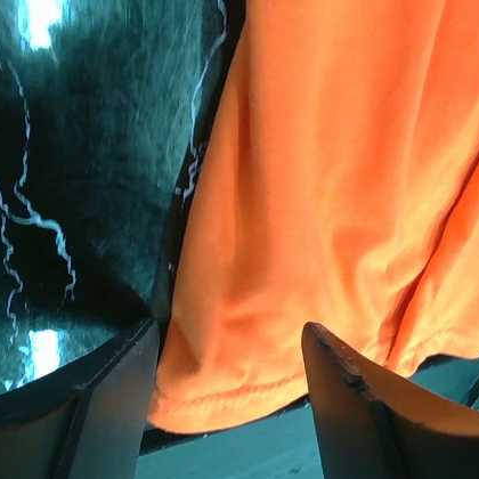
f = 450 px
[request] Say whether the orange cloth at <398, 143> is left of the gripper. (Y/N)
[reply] N.
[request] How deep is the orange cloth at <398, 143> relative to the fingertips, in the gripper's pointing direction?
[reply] 0.046m.
